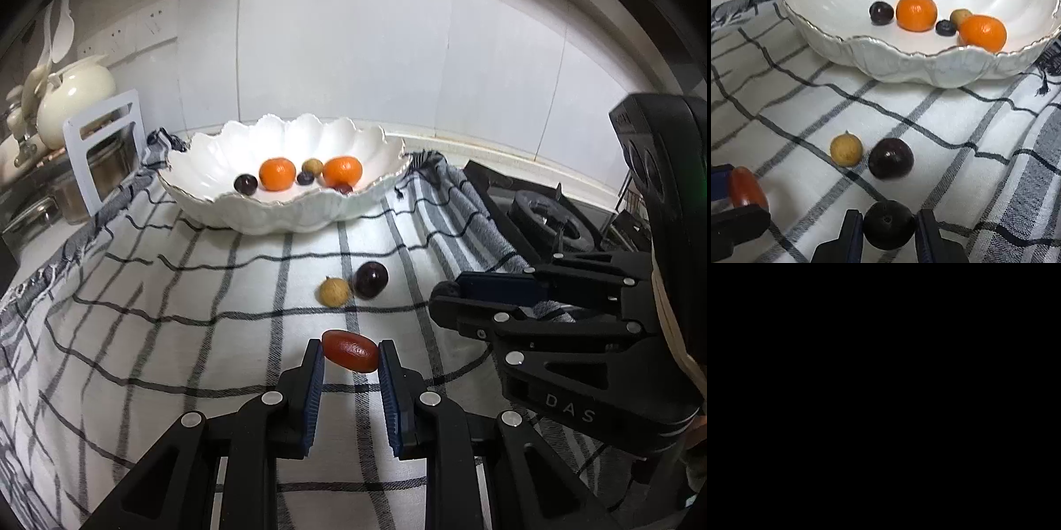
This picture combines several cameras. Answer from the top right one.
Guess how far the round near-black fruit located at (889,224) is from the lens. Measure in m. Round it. 0.12 m.
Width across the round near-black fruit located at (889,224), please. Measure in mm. 21 mm.
